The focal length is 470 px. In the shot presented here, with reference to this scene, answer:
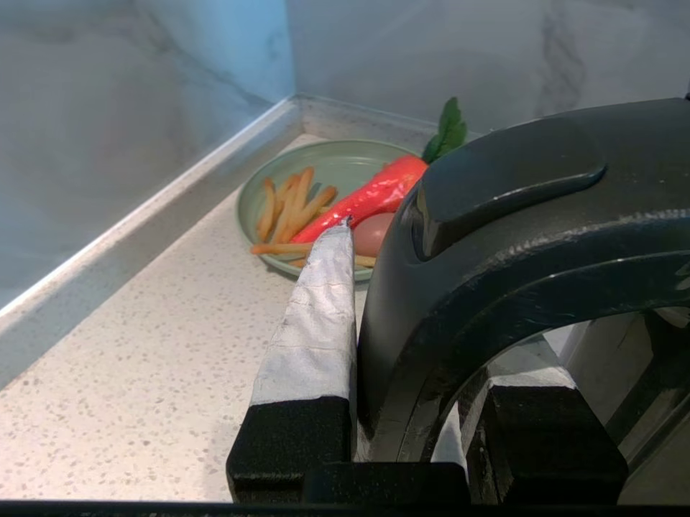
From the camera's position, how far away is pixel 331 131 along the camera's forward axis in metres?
0.527

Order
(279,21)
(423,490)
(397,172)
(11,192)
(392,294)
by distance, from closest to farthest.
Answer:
(423,490), (392,294), (11,192), (397,172), (279,21)

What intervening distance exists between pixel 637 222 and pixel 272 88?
50.8 centimetres

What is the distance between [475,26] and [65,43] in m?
0.306

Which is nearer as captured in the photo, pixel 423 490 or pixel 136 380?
pixel 423 490

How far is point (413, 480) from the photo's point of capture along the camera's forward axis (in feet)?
0.208

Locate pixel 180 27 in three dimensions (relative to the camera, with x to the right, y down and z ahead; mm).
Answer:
(-142, -199, 407)

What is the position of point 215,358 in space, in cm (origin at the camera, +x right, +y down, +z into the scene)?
(-9.6, 7.5, 34.9)

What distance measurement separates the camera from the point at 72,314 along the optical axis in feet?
1.209

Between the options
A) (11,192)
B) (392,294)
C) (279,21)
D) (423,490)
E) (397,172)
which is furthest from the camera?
(279,21)

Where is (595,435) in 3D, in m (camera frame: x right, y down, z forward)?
(0.040, 0.028, 0.072)

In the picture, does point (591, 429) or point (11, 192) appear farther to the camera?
point (11, 192)

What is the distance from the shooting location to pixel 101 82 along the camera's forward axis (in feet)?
1.166

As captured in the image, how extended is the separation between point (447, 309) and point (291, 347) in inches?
1.26

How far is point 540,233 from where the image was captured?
0.230 feet

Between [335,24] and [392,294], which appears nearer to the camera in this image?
[392,294]

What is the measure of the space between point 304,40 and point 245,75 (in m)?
0.071

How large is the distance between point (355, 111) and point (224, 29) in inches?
5.80

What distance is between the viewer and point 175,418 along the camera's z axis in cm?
31.6

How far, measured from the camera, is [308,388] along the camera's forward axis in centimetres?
8.2

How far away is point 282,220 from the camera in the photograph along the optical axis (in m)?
0.437

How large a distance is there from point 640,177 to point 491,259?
0.027 m

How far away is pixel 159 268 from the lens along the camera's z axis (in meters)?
0.418
